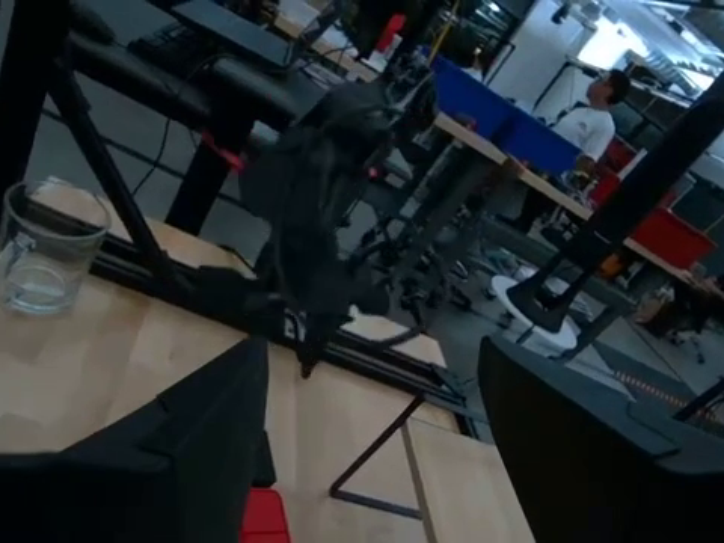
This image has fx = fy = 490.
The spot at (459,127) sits 243.7 cm from the camera.
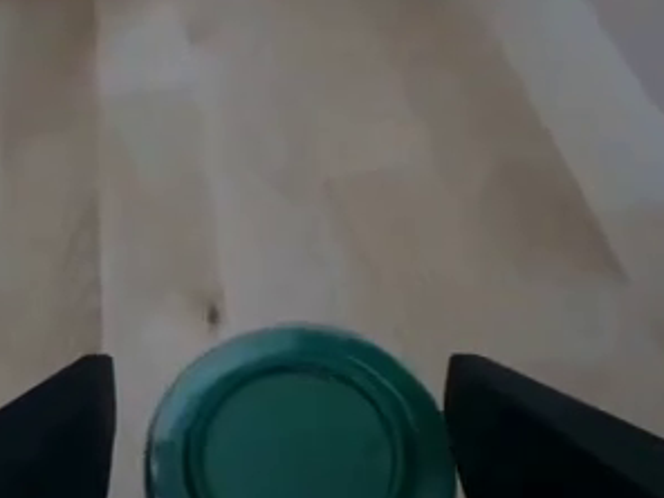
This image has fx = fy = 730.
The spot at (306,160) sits 28.8 cm from the camera.
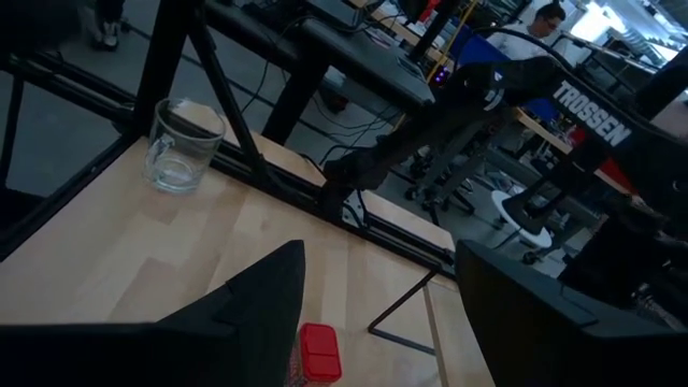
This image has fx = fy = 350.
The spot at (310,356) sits 38.7 cm from the camera.
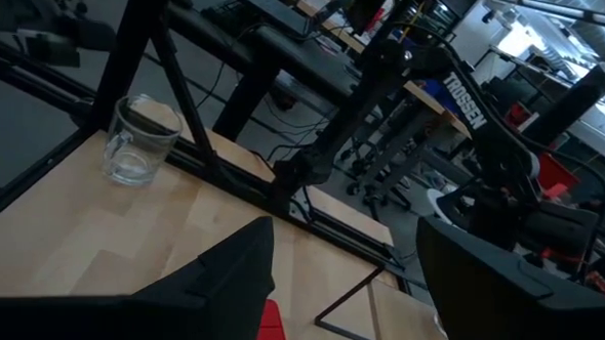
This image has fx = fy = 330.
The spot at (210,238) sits 58.0 cm from the camera.
